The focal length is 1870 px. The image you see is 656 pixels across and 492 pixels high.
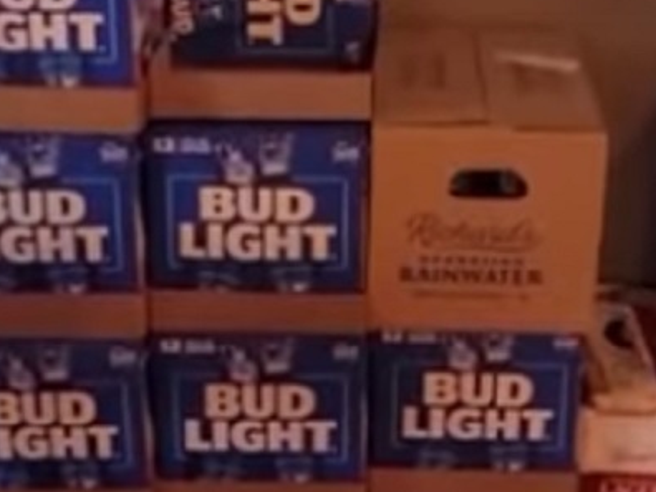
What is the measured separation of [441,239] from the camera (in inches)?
72.7

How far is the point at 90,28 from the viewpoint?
172 centimetres

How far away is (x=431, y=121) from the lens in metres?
1.83

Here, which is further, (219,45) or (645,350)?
(645,350)

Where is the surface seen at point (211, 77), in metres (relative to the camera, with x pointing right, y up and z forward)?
(-0.11, 0.16, 1.77)

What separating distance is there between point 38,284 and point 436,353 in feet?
1.32

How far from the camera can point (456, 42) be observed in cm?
207

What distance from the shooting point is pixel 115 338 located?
73.4 inches

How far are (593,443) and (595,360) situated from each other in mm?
107

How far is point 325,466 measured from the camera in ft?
6.33

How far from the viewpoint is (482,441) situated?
1.92 meters

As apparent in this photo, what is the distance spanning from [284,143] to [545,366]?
0.35 meters

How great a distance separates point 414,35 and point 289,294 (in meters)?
0.40

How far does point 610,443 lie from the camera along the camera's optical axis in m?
1.99

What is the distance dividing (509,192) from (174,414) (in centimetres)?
41

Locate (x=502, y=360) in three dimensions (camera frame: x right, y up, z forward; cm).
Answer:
(18, -11, 189)

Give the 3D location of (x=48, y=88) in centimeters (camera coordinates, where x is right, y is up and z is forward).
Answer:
(-26, 15, 175)

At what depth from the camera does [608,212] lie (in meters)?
2.23

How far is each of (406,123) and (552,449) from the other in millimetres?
373
